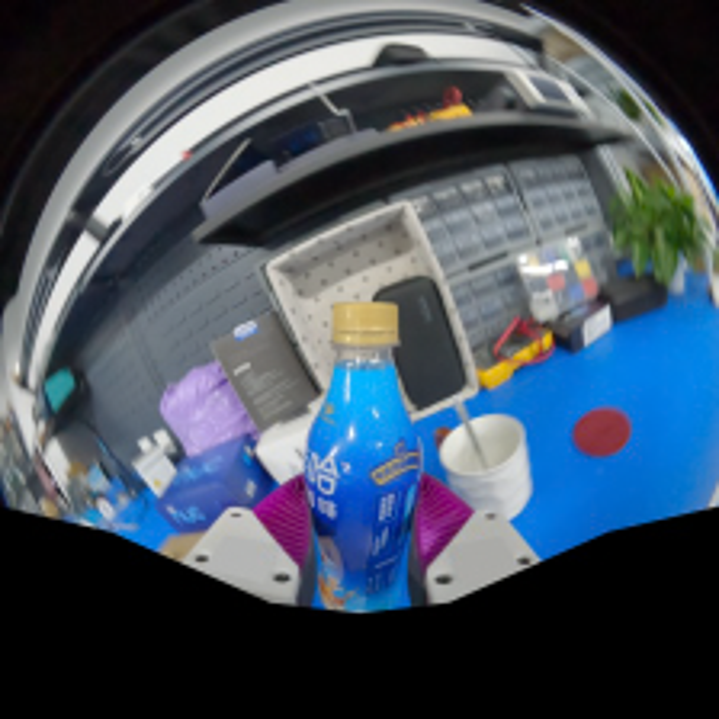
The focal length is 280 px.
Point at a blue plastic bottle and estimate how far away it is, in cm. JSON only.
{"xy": [364, 473], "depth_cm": 9.2}
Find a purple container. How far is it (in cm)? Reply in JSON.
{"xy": [207, 409], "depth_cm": 50.0}
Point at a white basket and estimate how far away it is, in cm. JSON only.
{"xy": [348, 271], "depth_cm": 48.8}
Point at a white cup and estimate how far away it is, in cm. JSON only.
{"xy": [486, 454], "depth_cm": 27.0}
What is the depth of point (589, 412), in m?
0.282
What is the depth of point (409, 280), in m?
0.435
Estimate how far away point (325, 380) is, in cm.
47.5
